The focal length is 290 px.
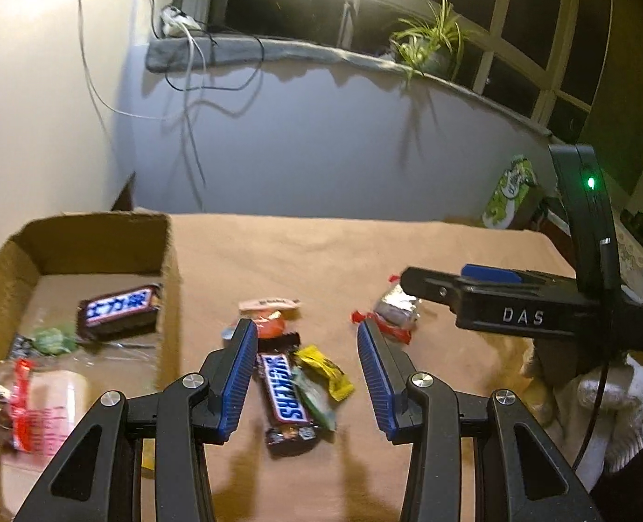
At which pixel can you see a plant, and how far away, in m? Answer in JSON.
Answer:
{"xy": [430, 42], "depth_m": 0.511}

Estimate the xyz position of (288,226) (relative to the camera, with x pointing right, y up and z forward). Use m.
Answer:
(-0.036, 0.037, 0.311)

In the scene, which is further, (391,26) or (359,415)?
(391,26)

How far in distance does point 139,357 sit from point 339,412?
5.75 inches

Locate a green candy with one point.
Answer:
(51, 339)

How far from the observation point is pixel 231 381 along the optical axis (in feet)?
0.256

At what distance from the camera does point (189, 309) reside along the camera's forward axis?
0.211m

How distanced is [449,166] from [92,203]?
92.0cm

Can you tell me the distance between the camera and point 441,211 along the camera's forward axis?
0.913m

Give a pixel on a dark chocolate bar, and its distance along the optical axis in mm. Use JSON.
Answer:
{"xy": [119, 312], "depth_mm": 162}

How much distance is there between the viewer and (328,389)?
18.5 cm

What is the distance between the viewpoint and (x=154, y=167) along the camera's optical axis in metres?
0.599

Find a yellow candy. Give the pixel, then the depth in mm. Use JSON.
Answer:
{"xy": [326, 371], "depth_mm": 182}

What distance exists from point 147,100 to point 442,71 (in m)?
0.730

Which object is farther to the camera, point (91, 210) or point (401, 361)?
point (91, 210)

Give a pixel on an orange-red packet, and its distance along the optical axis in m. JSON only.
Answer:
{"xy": [269, 323], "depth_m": 0.199}

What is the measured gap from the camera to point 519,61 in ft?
3.916

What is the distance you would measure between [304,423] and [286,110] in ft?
2.050

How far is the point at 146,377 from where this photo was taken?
0.157m

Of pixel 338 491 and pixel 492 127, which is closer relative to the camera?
pixel 338 491

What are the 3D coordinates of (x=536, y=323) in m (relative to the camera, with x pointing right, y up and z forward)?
(0.101, -0.030, 0.105)

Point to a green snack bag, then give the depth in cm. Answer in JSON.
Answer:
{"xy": [508, 194], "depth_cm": 81.0}

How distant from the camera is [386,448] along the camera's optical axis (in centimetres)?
16.2
